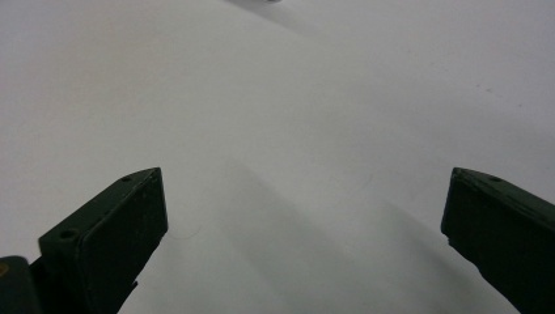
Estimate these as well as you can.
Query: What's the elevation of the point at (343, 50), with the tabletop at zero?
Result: Roughly 0.0 cm
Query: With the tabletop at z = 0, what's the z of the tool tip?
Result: Roughly 1.9 cm
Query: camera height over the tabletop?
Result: Roughly 11.8 cm
